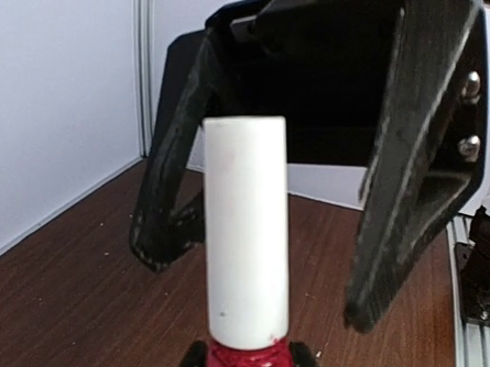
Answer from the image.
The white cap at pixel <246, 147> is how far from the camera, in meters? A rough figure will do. 0.06
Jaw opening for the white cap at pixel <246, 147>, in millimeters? 15
